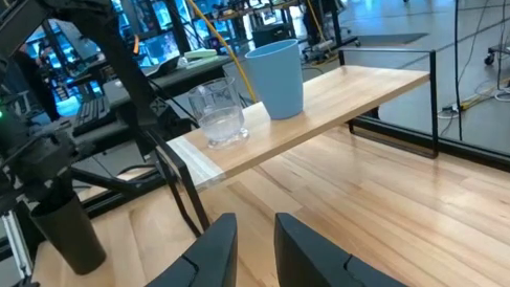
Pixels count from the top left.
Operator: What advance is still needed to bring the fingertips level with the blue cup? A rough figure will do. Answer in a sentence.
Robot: Looking down the gripper's axis, the fingertips are behind the blue cup by 0.40 m.
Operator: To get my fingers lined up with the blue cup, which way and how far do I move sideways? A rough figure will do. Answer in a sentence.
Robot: The left/right displacement of the blue cup relative to the tool tip is 0.05 m right.
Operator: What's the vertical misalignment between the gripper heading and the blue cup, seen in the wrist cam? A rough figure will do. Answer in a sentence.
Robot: In the eye-in-hand camera, the up/down gap between the gripper's aim and the blue cup is 0.03 m up.
